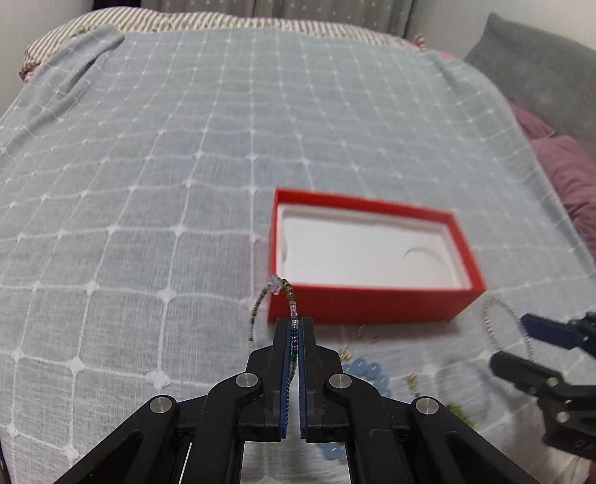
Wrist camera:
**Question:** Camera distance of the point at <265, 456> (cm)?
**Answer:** 13.7

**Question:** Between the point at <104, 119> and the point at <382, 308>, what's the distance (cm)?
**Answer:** 56.0

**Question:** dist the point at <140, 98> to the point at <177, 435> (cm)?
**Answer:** 64.1

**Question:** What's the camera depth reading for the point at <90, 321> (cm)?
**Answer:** 16.6

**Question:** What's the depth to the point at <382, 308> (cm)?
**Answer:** 19.4

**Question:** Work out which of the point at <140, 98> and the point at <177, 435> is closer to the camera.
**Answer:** point at <177, 435>

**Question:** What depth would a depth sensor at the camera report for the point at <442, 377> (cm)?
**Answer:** 19.1

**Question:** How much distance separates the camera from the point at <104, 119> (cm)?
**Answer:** 38.1

